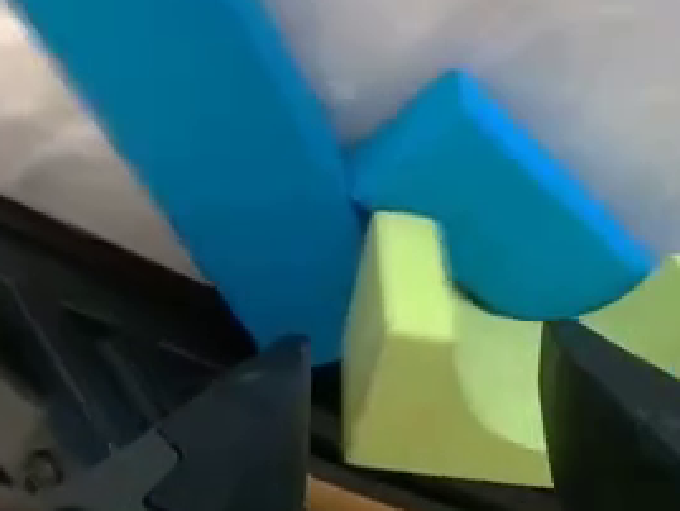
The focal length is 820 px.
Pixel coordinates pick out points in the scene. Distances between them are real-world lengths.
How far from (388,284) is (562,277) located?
4.1 cm

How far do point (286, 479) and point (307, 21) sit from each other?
0.074 metres

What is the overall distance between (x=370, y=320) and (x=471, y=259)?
0.091 feet

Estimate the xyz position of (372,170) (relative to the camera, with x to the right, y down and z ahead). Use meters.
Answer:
(0.005, -0.013, 0.129)

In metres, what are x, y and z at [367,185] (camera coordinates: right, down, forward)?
(0.004, -0.011, 0.130)

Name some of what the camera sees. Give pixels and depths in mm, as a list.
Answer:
- green block (451, 365): 111 mm

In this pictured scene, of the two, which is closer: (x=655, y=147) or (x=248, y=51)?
(x=248, y=51)

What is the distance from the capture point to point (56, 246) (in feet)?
0.476

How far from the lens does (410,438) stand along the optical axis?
11.9 centimetres

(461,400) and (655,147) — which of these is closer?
(461,400)

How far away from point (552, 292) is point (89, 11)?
87mm

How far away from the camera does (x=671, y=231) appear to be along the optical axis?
0.157 meters

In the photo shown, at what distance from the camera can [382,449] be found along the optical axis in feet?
0.395

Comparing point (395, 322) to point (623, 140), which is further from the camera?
point (623, 140)

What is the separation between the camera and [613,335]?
139 mm

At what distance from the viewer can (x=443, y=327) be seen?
10.9 cm

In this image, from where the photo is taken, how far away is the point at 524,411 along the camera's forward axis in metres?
0.128

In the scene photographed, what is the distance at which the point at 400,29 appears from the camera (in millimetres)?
130
